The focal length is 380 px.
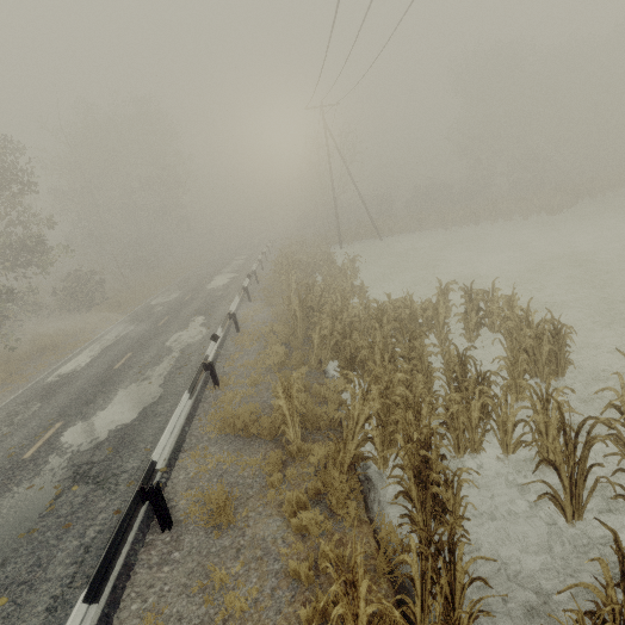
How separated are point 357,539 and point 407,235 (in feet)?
103

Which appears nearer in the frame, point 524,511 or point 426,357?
point 524,511

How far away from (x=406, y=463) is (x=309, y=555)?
187cm

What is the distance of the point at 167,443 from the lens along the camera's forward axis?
8.03m

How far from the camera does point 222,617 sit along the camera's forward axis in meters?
5.11

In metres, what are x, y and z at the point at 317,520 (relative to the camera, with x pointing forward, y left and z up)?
(5.80, -0.08, -3.03)

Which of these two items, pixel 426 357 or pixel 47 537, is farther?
pixel 426 357

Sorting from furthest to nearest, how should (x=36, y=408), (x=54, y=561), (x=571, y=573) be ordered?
1. (x=36, y=408)
2. (x=54, y=561)
3. (x=571, y=573)

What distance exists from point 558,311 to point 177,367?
42.8 ft

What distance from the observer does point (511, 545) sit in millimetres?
5469

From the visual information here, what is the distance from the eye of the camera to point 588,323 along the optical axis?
37.3 ft

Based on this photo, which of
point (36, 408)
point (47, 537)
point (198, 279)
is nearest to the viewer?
point (47, 537)

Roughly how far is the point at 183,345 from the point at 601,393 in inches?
534

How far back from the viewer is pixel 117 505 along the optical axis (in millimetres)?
7326

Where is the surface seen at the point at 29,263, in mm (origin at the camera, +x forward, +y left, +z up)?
(20683, 15039, 2696)

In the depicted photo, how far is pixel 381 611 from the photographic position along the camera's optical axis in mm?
4696

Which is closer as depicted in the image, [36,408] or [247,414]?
[247,414]
